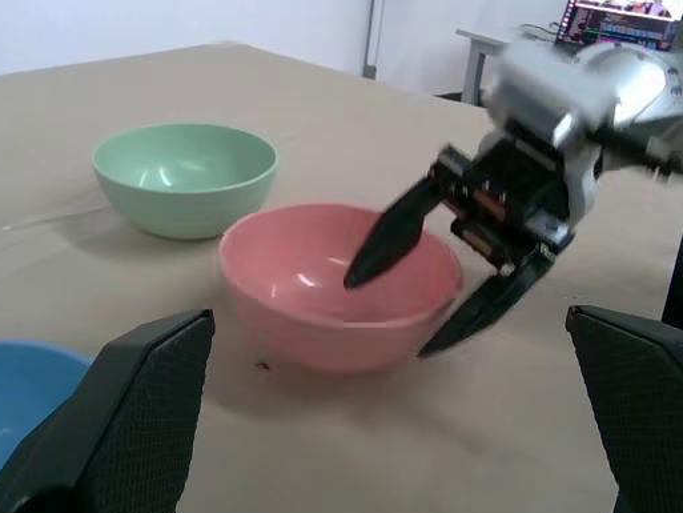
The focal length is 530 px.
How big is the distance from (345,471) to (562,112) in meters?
0.17

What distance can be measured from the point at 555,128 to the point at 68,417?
0.621ft

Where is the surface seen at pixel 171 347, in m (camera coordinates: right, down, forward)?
(-0.026, 0.014, 0.081)

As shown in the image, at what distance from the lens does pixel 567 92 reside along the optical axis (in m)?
0.20

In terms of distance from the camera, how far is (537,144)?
23.7 centimetres

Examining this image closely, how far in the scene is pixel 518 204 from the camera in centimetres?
23.9

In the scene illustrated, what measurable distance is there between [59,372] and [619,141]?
0.26 meters

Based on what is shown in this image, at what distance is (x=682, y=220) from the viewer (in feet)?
1.64

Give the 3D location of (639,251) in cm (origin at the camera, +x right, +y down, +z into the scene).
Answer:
(24.9, -0.4, 43.4)

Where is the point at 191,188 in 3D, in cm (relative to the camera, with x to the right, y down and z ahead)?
(-12.5, -5.6, 43.8)

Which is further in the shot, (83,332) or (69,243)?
(69,243)

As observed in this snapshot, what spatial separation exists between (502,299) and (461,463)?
79 mm

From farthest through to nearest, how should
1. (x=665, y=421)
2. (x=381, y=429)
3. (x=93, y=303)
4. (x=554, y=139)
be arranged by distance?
(x=93, y=303) > (x=381, y=429) > (x=554, y=139) > (x=665, y=421)

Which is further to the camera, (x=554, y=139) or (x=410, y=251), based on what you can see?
(x=410, y=251)

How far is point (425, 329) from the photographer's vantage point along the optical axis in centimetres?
26.1

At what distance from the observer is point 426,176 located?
277mm

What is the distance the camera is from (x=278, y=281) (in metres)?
0.32

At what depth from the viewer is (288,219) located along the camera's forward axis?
0.33m

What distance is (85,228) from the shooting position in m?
0.39

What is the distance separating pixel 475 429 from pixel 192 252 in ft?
0.72

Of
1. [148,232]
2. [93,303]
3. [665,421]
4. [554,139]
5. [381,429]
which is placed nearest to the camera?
[665,421]

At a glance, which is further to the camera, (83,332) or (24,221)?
(24,221)
